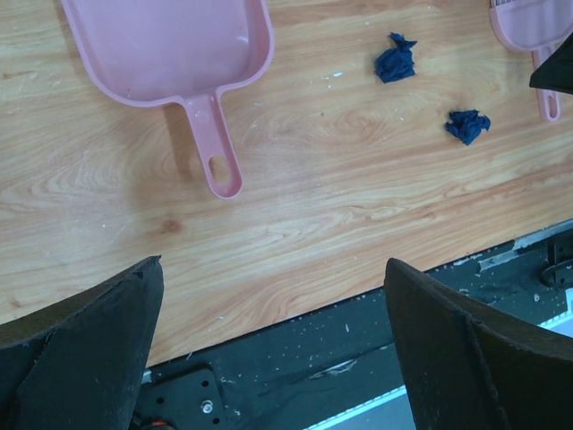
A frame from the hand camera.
[request] Suppose someone nudged the handle at pixel (x=201, y=105) farther from the gripper. In the camera's view, would it shift left or right?
[reply] left
[request] If someone accidentally deleted half the image and the pink plastic dustpan at pixel (x=173, y=51) survived, which half went, left or right?
[reply] right
